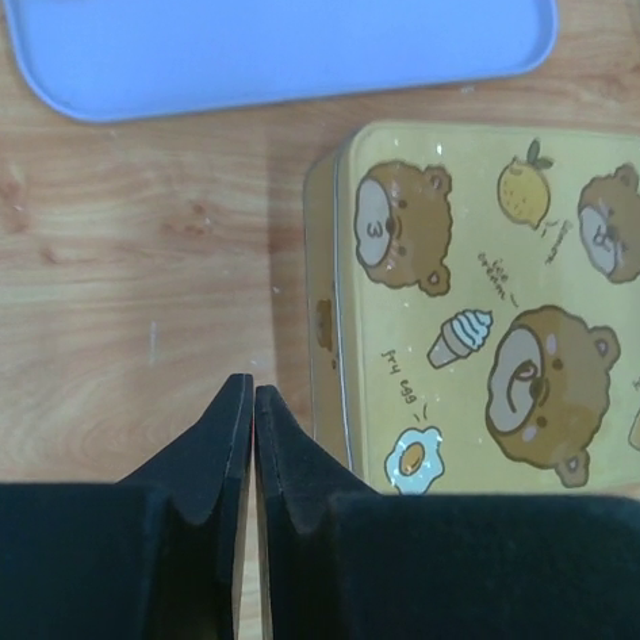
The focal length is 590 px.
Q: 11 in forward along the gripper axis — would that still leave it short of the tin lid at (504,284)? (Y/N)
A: N
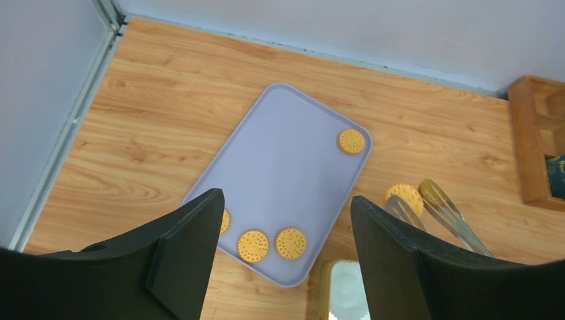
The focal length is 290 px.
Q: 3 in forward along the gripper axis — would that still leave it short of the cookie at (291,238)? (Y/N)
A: Y
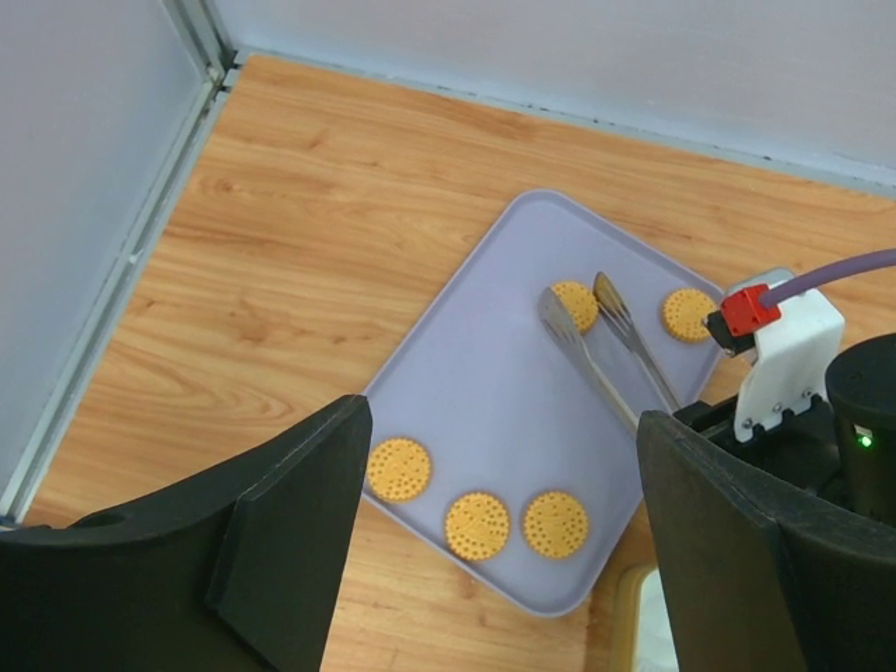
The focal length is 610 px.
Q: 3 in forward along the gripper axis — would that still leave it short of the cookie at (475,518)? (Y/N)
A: Y
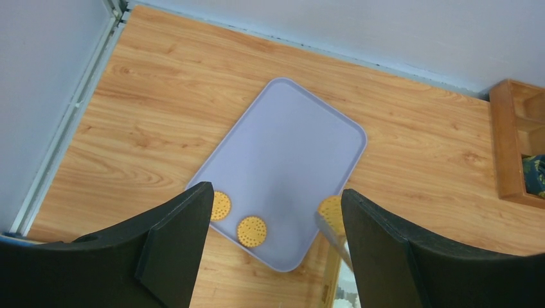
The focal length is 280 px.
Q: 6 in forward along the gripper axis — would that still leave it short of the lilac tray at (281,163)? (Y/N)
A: Y
